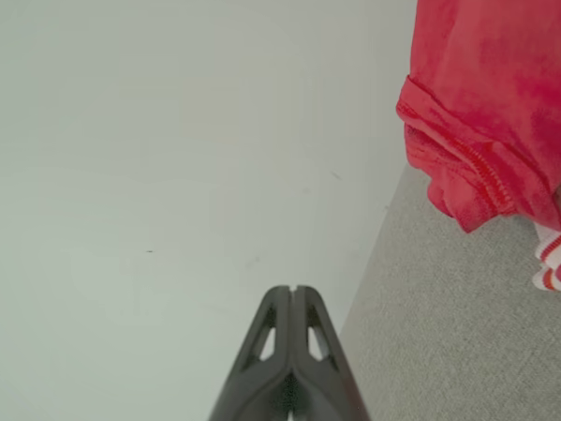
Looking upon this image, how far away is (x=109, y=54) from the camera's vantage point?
624 mm

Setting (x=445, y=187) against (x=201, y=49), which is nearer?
(x=445, y=187)

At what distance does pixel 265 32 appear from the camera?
1.992ft

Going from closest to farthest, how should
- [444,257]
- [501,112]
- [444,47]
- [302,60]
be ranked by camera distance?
[501,112], [444,47], [444,257], [302,60]

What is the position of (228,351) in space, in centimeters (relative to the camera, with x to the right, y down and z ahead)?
(-9.1, 24.3, 77.5)

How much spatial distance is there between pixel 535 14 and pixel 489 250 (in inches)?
5.40

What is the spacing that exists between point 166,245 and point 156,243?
0.014 meters

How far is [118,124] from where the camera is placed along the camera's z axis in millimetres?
653

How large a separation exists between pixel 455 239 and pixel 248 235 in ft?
1.440

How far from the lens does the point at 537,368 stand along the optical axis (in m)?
0.188

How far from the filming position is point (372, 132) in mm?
644

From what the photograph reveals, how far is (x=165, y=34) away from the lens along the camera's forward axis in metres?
0.613

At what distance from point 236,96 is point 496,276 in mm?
472

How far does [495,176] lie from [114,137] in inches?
23.13

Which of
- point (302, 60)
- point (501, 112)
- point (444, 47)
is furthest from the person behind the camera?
point (302, 60)

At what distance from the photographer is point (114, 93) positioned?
641mm

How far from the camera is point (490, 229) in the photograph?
25.6 cm

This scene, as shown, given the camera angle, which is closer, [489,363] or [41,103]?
[489,363]

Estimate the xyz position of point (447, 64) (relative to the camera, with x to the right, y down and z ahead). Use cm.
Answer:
(7.1, -6.2, 20.4)

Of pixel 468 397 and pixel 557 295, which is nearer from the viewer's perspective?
pixel 557 295

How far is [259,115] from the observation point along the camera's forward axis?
64.1 cm

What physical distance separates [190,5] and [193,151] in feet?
0.587

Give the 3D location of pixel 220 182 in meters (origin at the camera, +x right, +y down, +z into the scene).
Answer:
(-0.087, -0.038, 0.675)
